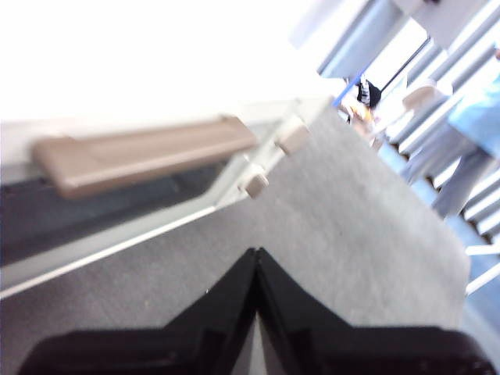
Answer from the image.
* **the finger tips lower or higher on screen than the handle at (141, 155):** Lower.
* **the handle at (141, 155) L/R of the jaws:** Left.
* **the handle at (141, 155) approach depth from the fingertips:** 3 inches.
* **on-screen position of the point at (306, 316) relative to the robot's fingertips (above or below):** Below.
